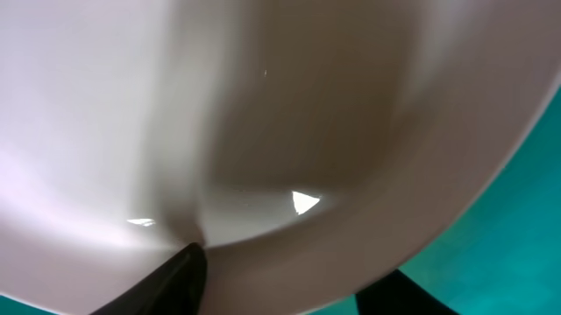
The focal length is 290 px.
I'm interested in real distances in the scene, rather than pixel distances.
Measure point (101, 179) to point (256, 65), straight line. Tell me briefly. -> Approximately 0.059 meters.
depth from camera for point (421, 262)
Tell me briefly. -> Looks like 0.095 meters.
Roughly how far is point (244, 297) from point (111, 284) in the actual scene? Answer in a sentence. -> They're about 0.046 meters apart.
Distance of point (244, 297) from the lens? Answer in a sentence. -> I'd say 0.082 meters.
How do point (256, 65) and point (111, 284) compare, which is closer to the camera? Answer in a sentence. -> It looks like point (256, 65) is nearer.
please estimate depth for point (101, 179)
Answer in a sentence. -> It's about 0.086 meters away.
is point (18, 243) further away than 0.2 meters from cam
(Y/N) -> N
